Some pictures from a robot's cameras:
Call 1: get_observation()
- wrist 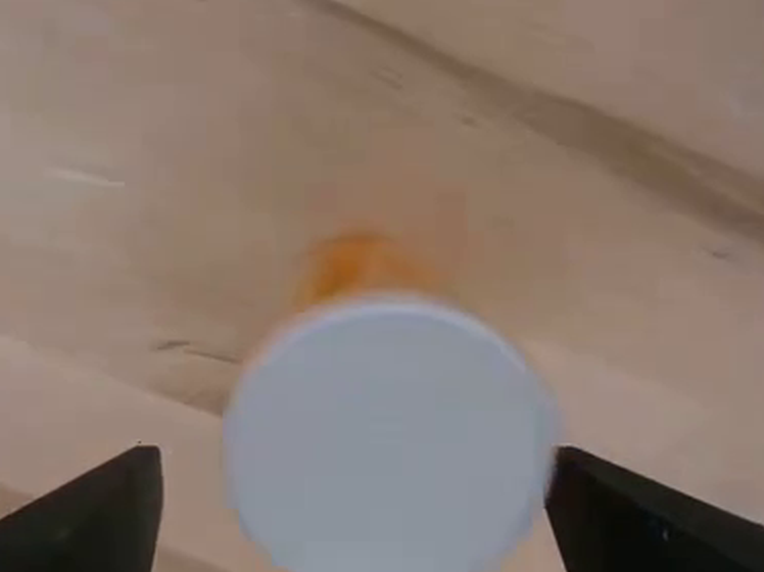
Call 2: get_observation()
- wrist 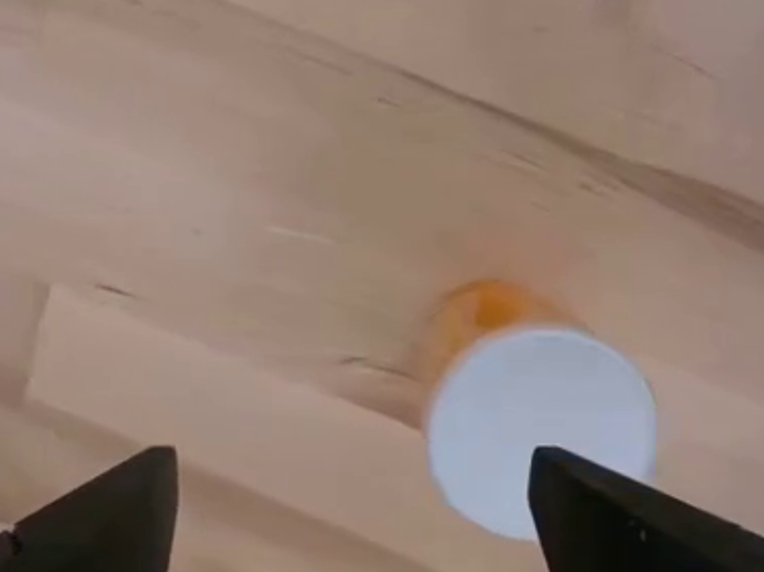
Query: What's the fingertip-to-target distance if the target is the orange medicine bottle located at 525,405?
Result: Around 3.8 cm, I'd say.
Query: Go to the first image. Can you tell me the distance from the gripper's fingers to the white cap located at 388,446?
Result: It's 2.4 cm.
